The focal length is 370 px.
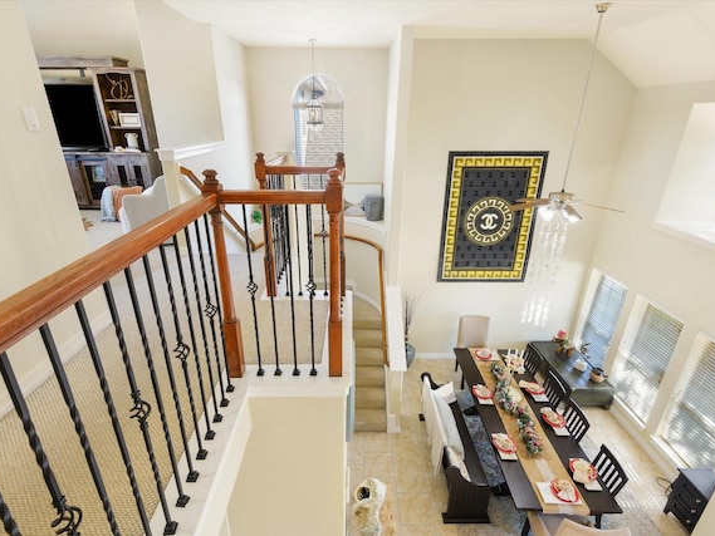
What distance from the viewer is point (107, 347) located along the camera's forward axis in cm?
216

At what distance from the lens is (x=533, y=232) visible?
226 inches

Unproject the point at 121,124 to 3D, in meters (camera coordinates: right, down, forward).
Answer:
(-3.92, -2.37, 5.93)

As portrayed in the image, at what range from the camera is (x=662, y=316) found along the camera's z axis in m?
4.60

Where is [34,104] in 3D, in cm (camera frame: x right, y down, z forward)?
(-162, -82, 179)

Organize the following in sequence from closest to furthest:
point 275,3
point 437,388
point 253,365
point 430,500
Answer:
1. point 253,365
2. point 275,3
3. point 430,500
4. point 437,388

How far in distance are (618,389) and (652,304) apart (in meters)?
1.37

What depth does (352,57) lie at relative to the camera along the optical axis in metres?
5.65

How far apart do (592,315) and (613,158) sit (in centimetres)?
239

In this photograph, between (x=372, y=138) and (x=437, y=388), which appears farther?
(x=372, y=138)

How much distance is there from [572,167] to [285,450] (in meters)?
5.49

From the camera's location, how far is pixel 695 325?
4089 mm

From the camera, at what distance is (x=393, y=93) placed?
4712 millimetres

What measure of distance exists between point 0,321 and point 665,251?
5831 mm

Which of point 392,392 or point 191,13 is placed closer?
point 191,13

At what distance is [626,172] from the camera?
517cm

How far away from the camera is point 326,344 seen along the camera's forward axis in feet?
7.38

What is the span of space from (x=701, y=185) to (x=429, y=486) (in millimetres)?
4763

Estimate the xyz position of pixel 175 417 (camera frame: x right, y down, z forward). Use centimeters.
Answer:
(-82, 68, 162)

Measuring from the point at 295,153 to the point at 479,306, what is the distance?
4.03 m

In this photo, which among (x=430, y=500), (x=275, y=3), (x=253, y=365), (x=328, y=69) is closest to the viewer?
(x=253, y=365)

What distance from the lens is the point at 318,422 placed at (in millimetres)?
1950
